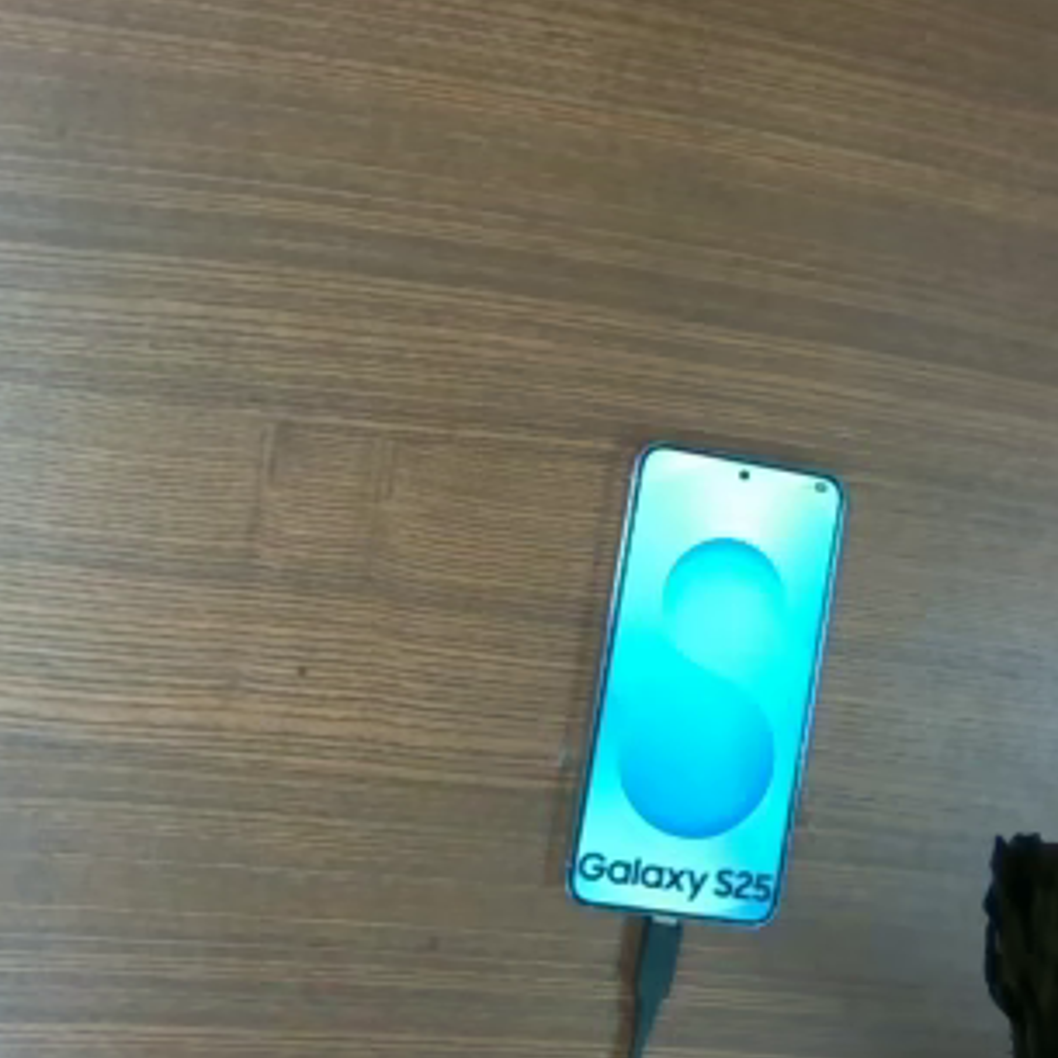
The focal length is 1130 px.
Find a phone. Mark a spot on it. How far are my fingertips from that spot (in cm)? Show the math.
Where the fingertips would meet: at (473, 897), depth ≈ 9.5 cm
Phone: at (716, 622), depth ≈ 35.5 cm
Forward = object depth − fingertip depth = 35.5 − 9.5 = 26.0 cm
Right of the fingertips ≈ 7.4 cm
Down from the fingertips ≈ 0.5 cm
Total distance = √(forward² + right² + down²) = √(26.0² + 7.4² + 0.5²) = 27.0 cm
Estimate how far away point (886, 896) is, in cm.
37.4
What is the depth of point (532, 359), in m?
0.35
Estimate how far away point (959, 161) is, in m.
0.38
